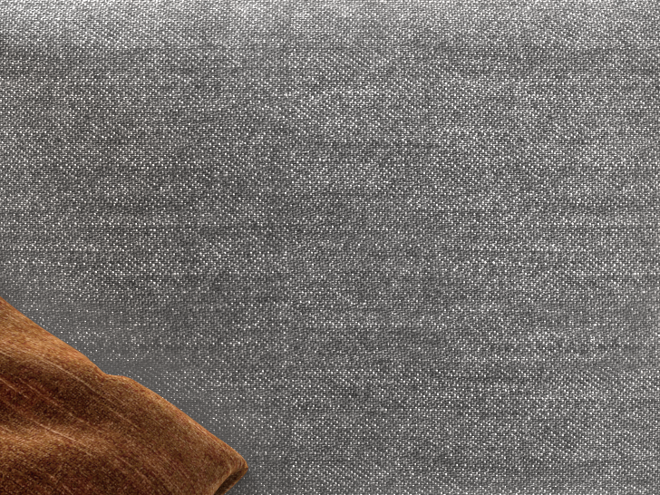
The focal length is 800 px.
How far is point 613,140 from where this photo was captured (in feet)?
3.73

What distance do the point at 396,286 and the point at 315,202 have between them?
168 mm

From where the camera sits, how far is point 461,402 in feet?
3.78

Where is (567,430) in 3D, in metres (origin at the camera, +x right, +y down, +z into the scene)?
(0.35, 0.27, 1.14)

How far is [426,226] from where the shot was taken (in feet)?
3.79

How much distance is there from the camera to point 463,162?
3.78 feet

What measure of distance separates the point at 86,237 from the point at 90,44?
0.90 ft

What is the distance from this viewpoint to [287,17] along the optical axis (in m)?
1.20

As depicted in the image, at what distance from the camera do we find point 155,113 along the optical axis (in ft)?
3.87

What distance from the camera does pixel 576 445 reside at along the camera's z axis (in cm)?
114

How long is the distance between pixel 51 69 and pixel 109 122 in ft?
0.37

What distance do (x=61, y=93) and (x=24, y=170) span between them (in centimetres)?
12

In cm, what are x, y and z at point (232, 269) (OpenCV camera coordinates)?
(-14, 3, 117)

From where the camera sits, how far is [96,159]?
117 centimetres

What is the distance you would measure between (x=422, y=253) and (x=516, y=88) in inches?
10.7

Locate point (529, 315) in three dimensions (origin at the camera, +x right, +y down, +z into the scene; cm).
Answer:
(29, 10, 114)

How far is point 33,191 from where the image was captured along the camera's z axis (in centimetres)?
118

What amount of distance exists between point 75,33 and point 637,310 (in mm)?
901
